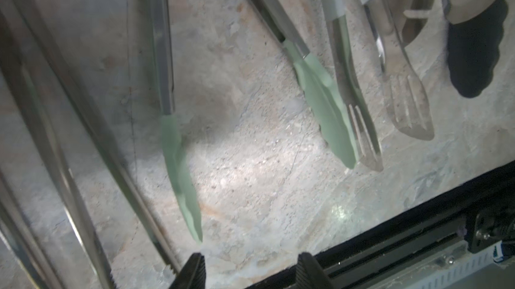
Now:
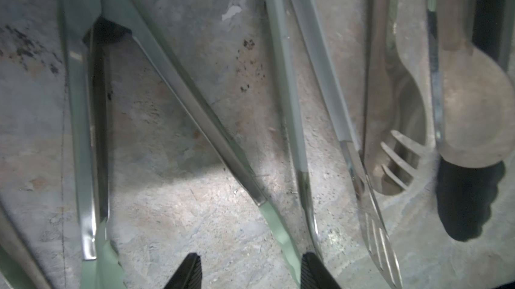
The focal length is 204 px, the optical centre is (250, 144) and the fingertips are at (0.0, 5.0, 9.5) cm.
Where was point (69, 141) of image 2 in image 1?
[132, 18]
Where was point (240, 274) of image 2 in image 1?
[285, 155]
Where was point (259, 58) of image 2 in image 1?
out of view
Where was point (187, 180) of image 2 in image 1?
[234, 56]
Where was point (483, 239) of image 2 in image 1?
[492, 113]
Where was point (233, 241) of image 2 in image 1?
[277, 119]
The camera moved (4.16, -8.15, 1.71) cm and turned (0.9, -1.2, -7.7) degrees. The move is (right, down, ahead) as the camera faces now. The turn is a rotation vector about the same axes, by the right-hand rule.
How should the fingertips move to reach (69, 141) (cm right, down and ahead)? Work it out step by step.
Same point in image 1: (132, 18)
Lens distortion: small
With the camera's turn undone = (132, 18) rotated by (-0.9, 1.2, 7.7) degrees = (156, 10)
Shift in y = 10 - 141 = -131 px
Pixels from centre = 10 - 144 = -134 px
Depth = (focal length · move down - pixels from centre · move ahead) / shift = (204 · (-8.15) - (-134) · 1.71) / (-131) = (-1662.6 - (-229.14)) / (-131) = -1433.46 / (-131) = 10.9 cm
Right of the camera = (x - centre x) · depth / focal length = (69 - 250) · 10.9 / 204 = -9.7 cm
Down from the camera = (y - centre y) · depth / focal length = (141 - 144) · 10.9 / 204 = -0.2 cm
From the fingertips = (right, down, depth) - fingertips = (-9.7, -0.2, 10.9) - (0.0, 5.0, 9.5) = (-9.7, -5.2, 1.4) cm
Between the fingers? no
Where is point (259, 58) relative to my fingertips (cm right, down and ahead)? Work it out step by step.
Same point in image 1: out of view, so can't triangulate
Depth by eye ≈ 12.1 cm
Right of the camera ≈ 0.5 cm
Down from the camera ≈ -4.8 cm
From the fingertips = (right, down, depth) - fingertips = (0.5, -4.8, 12.1) - (0.0, 5.0, 9.5) = (0.5, -9.8, 2.6) cm
Between the fingers? no
